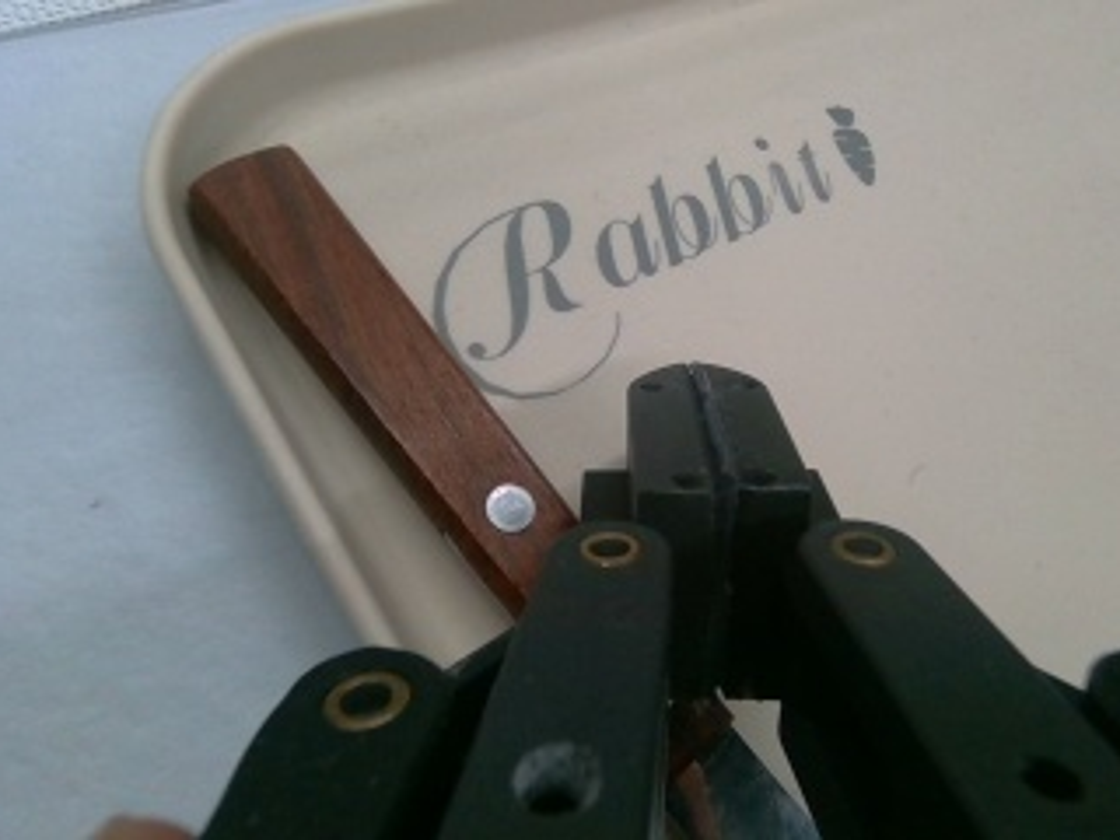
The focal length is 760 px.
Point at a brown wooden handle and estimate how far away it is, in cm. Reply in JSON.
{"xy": [379, 369], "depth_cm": 9.8}
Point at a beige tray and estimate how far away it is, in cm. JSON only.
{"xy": [1062, 351], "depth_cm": 14.8}
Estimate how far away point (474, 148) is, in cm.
12.7
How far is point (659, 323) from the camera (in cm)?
12.4
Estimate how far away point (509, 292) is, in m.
0.119
